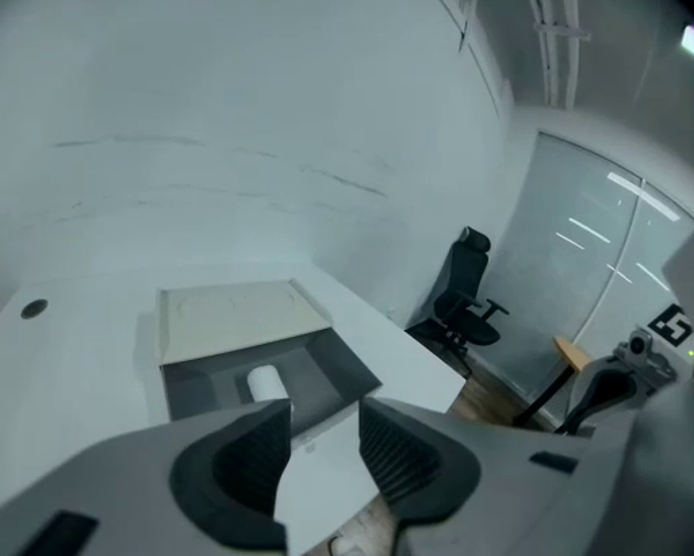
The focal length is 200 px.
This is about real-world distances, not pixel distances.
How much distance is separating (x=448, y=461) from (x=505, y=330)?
2349 millimetres

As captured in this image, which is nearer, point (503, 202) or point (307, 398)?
point (307, 398)

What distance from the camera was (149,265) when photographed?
0.35 meters

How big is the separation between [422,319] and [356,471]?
209.5 centimetres

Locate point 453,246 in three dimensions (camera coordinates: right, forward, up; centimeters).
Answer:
(91.6, 167.9, 27.9)

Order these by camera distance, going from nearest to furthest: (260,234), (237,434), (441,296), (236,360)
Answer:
(237,434) → (236,360) → (260,234) → (441,296)

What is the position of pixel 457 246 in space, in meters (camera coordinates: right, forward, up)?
(0.959, 1.687, 0.282)

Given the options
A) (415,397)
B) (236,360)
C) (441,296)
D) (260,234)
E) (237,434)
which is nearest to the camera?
(237,434)

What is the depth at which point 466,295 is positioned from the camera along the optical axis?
4.839 ft

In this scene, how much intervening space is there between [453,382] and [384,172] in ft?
2.40

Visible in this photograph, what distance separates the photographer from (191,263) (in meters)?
0.43

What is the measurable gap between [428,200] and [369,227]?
18.06 inches

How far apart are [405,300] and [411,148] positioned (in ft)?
3.40

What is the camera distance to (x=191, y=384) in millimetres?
181

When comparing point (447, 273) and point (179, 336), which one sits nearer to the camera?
point (179, 336)

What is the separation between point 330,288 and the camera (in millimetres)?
567

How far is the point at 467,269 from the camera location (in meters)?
1.73

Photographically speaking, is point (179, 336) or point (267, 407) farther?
point (179, 336)

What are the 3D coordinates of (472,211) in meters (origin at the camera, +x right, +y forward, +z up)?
(1.097, 1.646, 0.594)

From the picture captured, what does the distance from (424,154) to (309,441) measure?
1091mm

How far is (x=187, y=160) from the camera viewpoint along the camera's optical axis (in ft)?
1.09

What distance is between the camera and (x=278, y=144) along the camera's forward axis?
45.6 cm

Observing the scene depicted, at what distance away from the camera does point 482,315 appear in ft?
6.28
